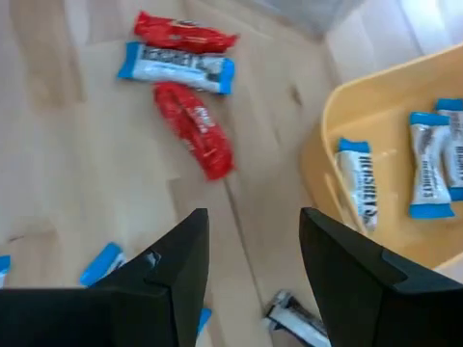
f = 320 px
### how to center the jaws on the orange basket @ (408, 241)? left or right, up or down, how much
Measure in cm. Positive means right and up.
13.6, -9.1

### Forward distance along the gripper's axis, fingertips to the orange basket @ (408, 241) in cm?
12.9

